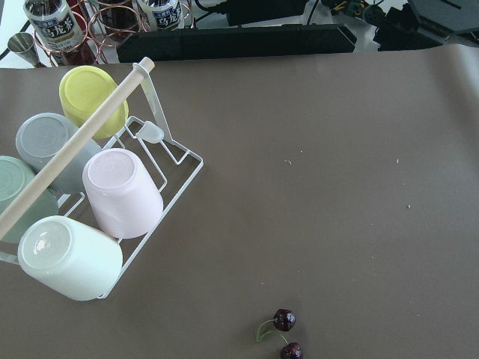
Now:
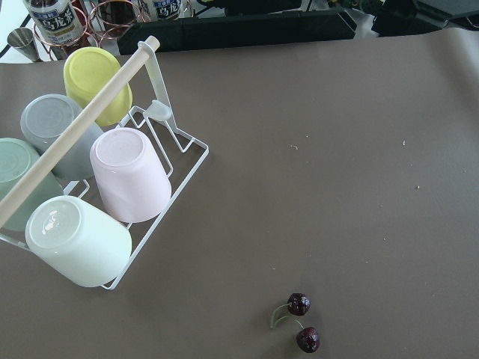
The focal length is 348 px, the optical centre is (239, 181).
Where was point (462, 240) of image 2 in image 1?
[449, 261]
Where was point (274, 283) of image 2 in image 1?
[261, 297]
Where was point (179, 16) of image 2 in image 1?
[178, 25]
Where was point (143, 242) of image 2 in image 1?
[136, 252]
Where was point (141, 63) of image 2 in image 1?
[135, 84]
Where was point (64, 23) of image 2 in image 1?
[64, 31]
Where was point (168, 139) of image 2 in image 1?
[162, 153]
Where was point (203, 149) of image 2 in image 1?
[197, 161]
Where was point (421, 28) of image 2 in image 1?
[422, 42]
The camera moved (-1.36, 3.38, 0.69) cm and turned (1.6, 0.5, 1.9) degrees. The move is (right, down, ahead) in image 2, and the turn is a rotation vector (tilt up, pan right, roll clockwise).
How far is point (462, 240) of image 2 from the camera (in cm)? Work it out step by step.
Same point in image 1: (449, 261)
Lens distortion: small
With the camera's turn undone = (449, 261) rotated by (-1.6, -0.5, -1.9) degrees = (449, 264)
Disparity in y = 264 - 240 = 24 px
Pixels from centre = 264 - 181 = 83 px
Depth = (focal length · move down - pixels from centre · move ahead) / disparity = (348 · 3.38 - 83 · 0.69) / 24 = (1176.24 - 57.27) / 24 = 1118.97 / 24 = 46.6 cm
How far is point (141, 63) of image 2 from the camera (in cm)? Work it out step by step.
Same point in image 1: (135, 84)
Lens distortion: small
With the camera's turn undone = (135, 84) rotated by (-1.6, -0.5, -1.9) degrees = (129, 98)
Disparity in y = 98 - 63 = 35 px
Pixels from centre = 98 - 181 = -83 px
Depth = (focal length · move down - pixels from centre · move ahead) / disparity = (348 · 3.38 - (-83) · 0.69) / 35 = (1176.24 - (-57.27)) / 35 = 1233.51 / 35 = 35.2 cm
